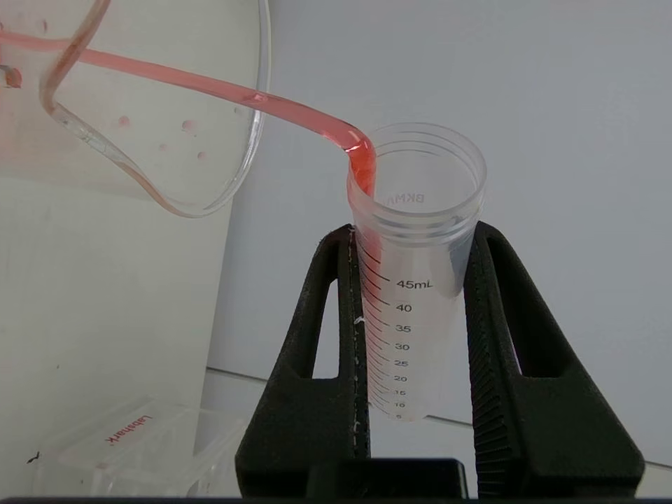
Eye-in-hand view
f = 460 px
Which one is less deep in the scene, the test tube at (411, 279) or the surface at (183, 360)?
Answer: The test tube at (411, 279) is in front.
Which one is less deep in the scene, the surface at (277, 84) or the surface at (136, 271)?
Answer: The surface at (136, 271) is in front.
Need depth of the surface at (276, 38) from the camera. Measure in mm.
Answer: It's about 399 mm away.
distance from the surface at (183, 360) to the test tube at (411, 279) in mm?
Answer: Straight line: 262 mm.
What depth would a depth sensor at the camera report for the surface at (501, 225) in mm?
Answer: Its depth is about 366 mm.
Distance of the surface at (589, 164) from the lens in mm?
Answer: Approximately 350 mm.
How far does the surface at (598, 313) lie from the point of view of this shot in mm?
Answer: Estimated at 352 mm.
